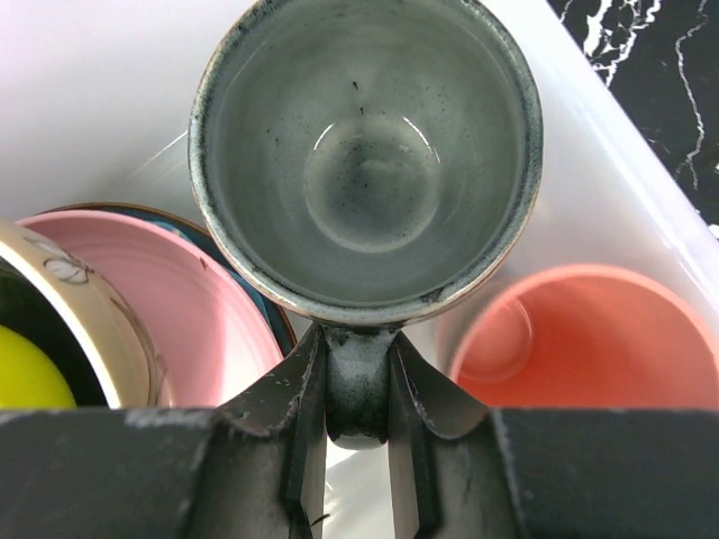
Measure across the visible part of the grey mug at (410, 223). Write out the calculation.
Physical span ≈ 7.2 cm
Opposite edges: (207, 223), (525, 223)
Span in pixels = 525 − 207 = 318 px
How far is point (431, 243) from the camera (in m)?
0.128
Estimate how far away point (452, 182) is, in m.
0.129
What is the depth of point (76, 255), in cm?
21.9
